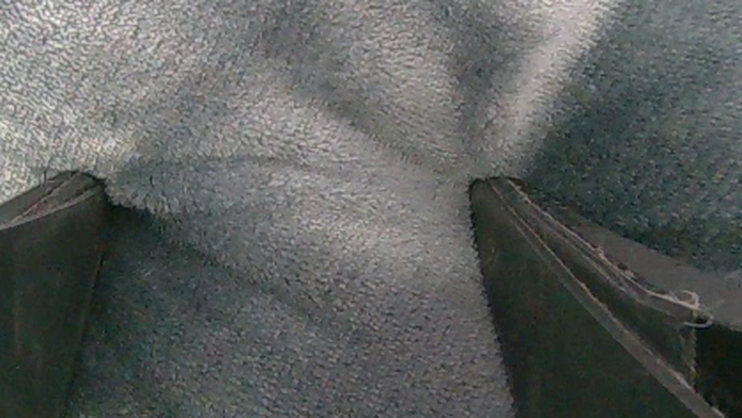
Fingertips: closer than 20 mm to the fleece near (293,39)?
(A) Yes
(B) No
B

